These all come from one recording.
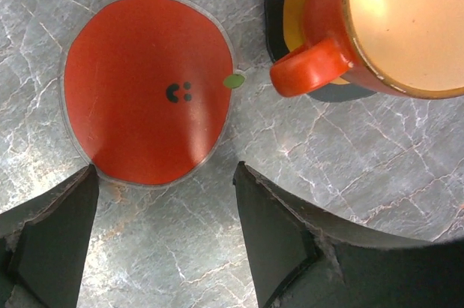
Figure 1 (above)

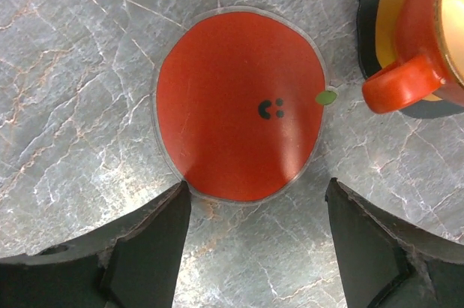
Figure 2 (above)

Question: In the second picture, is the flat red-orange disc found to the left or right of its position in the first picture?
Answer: Right.

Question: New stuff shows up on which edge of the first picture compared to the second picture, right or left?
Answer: Right.

